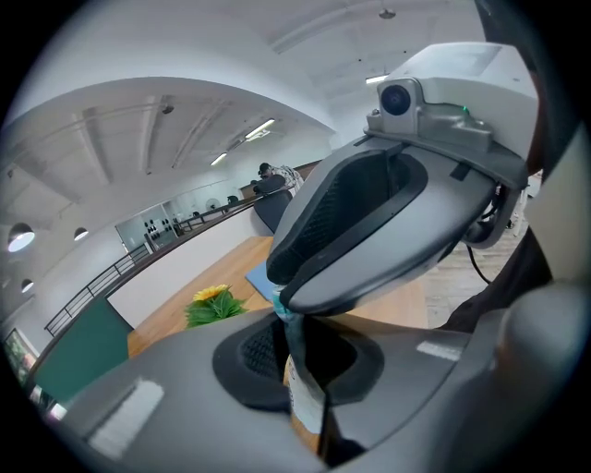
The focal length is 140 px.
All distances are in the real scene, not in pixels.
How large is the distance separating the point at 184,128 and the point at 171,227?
334.9cm

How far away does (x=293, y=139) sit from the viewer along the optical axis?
4087 mm

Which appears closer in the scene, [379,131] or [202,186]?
[379,131]

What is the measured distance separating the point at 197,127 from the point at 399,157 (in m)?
4.490

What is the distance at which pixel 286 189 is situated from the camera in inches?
52.99

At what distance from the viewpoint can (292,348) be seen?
70mm

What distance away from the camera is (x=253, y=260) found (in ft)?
2.163

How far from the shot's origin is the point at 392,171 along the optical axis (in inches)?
2.84

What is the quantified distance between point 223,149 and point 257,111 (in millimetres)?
2158

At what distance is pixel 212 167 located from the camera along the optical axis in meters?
4.941

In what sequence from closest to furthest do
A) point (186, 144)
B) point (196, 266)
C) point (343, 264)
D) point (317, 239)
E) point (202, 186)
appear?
point (343, 264)
point (317, 239)
point (196, 266)
point (186, 144)
point (202, 186)

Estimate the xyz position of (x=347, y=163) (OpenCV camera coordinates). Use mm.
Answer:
(31, -42, 75)

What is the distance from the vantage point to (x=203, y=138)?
331.1 centimetres

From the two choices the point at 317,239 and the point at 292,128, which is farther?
the point at 292,128

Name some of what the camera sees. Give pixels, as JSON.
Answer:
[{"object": "white label", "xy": [303, 397]}]

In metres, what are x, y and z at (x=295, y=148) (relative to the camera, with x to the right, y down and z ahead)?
(0.039, -2.863, 4.151)

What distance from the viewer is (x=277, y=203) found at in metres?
1.197

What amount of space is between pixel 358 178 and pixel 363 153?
1.6 cm
